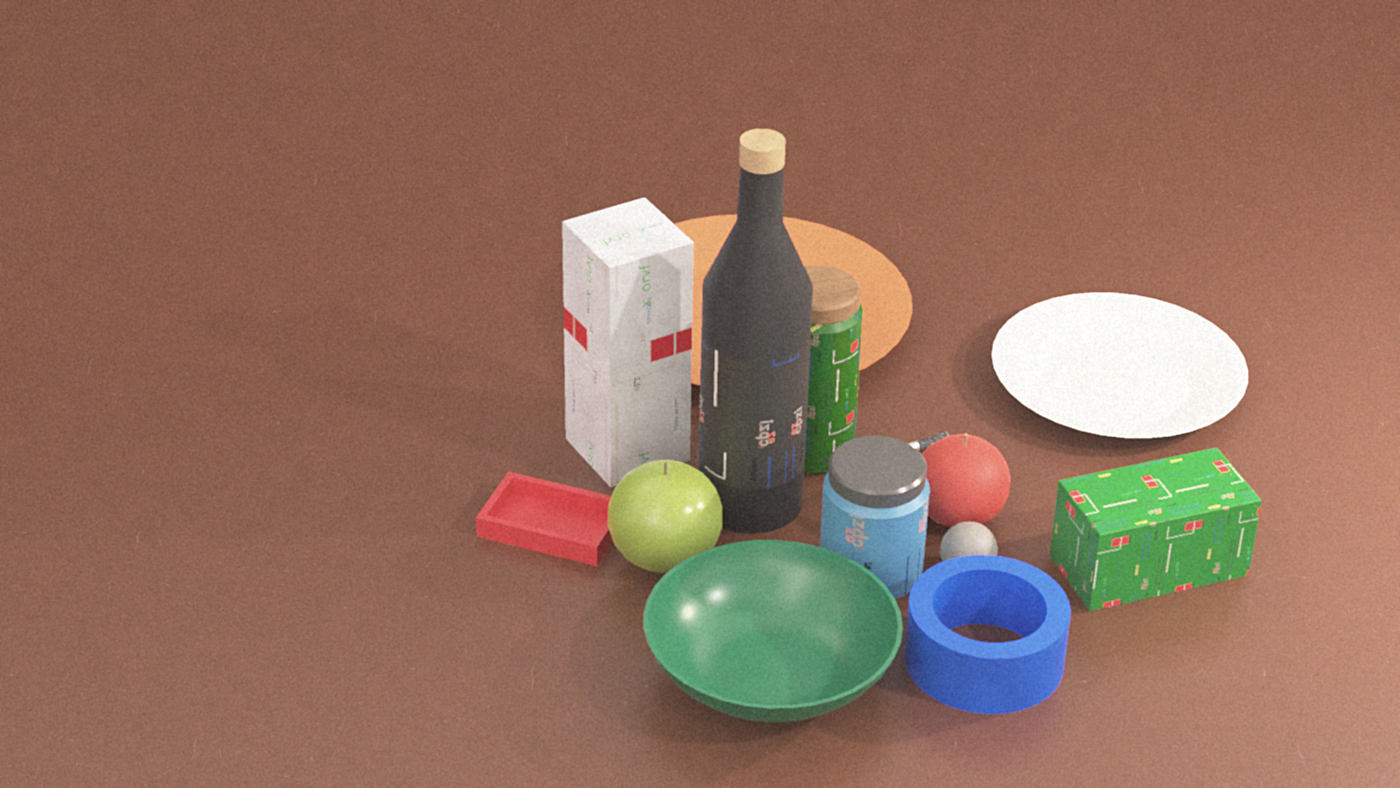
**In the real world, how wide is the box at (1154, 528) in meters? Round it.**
0.1

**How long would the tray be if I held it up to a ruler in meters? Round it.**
0.1

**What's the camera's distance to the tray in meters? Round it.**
1.9

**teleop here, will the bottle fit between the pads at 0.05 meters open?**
No

